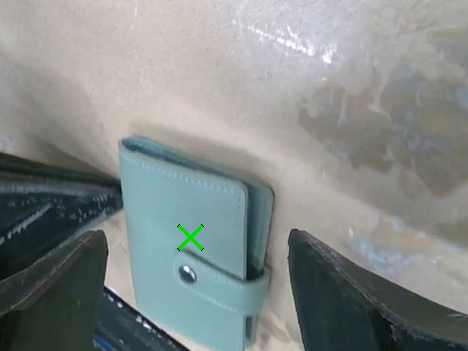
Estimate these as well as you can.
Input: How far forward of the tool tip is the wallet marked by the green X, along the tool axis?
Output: 31 mm.
